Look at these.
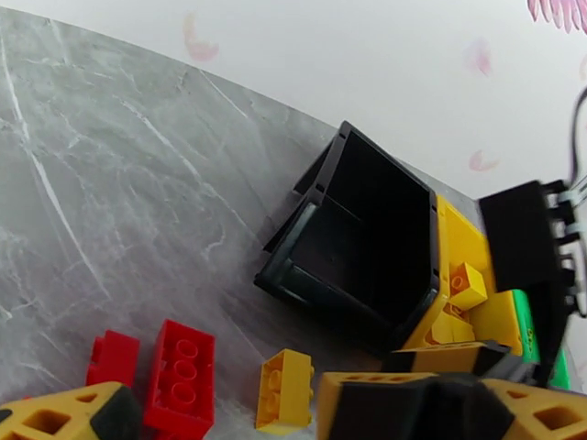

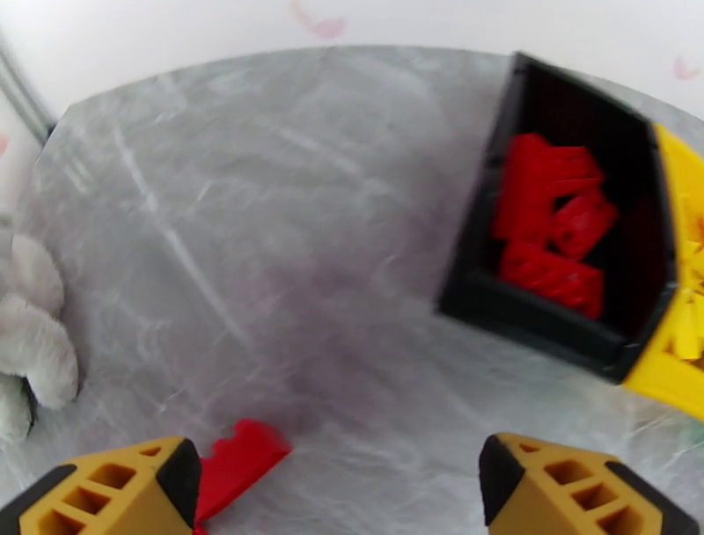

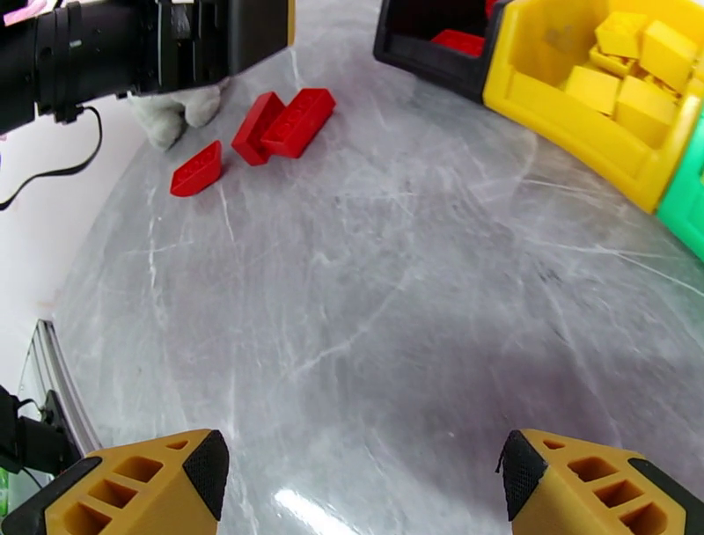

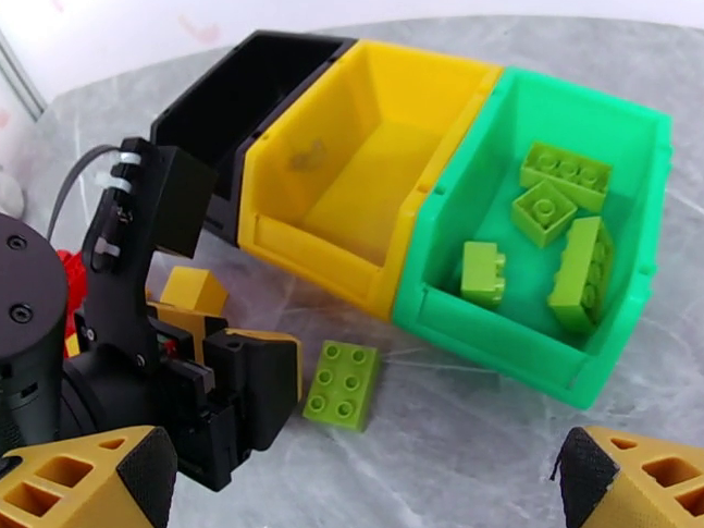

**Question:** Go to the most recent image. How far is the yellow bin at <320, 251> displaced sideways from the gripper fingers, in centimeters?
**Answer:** Left 2.7 cm.

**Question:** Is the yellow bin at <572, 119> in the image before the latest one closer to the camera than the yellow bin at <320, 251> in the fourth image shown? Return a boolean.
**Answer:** True

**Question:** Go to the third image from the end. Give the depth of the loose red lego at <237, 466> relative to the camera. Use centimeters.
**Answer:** 14.7 cm.

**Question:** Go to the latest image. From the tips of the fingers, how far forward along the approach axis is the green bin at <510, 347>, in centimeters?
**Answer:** 10.9 cm.

